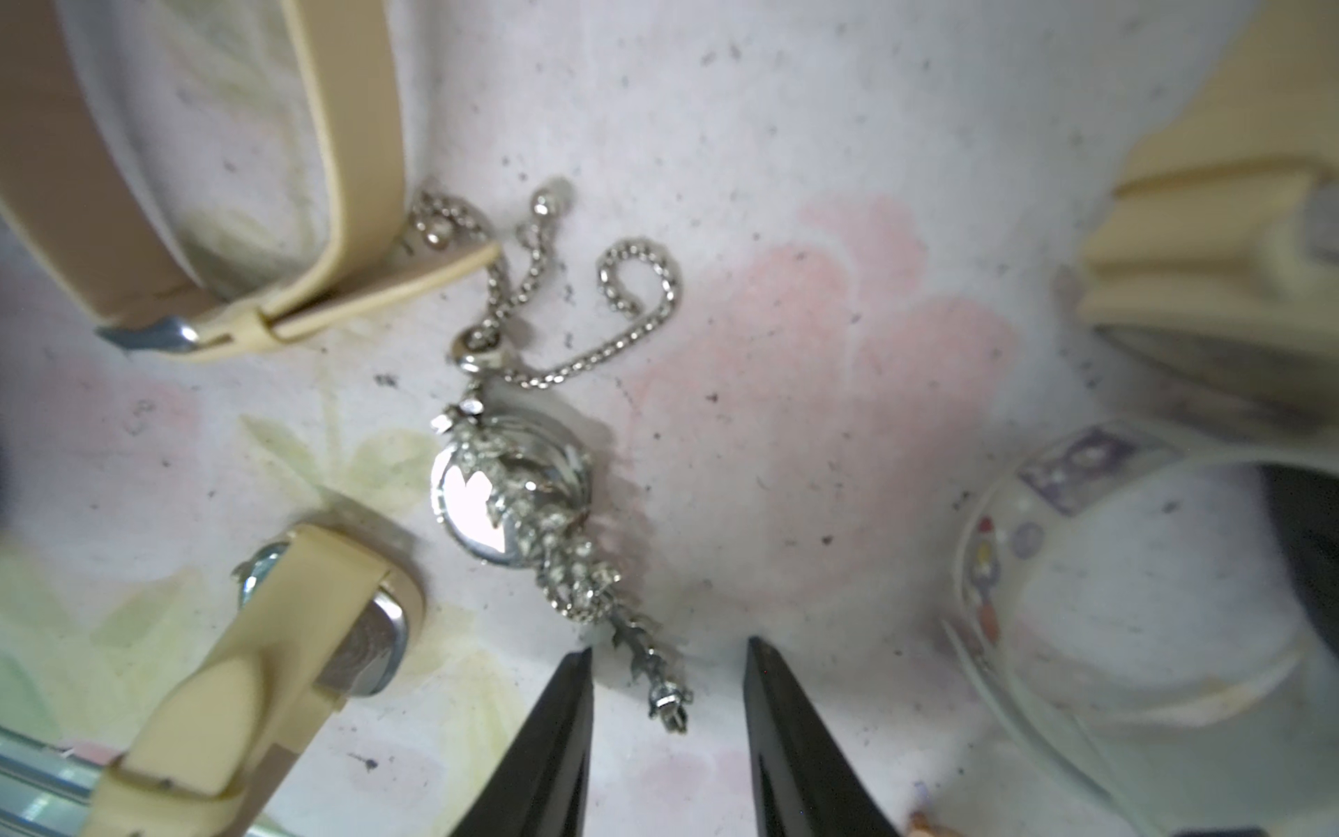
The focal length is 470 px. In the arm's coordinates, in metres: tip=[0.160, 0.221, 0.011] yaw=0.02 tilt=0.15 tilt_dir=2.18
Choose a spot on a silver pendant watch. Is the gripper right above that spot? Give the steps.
Silver pendant watch: pixel (507, 500)
Where the gripper would land: (665, 676)
Offset right in the picture ≈ -0.026 m
Offset up in the picture ≈ 0.040 m
Picture right, in the arm's axes = (cos(yaw), sin(yaw)) = (cos(0.02), sin(0.02)) = (1.000, 0.020)
Picture up, in the arm's axes = (-sin(yaw), cos(yaw)) = (-0.020, 1.000)
Move = offset right · picture right + offset up · picture up = -0.026 · (1.000, 0.020) + 0.040 · (-0.020, 1.000) = (-0.027, 0.039) m
New position = tip + move = (0.160, 0.221) + (-0.027, 0.039) = (0.133, 0.260) m
Distance to move = √((-0.027)² + 0.039²) = 0.047 m
Lined up (within 0.02 m)? 0.047 ≥ 0.02, so no
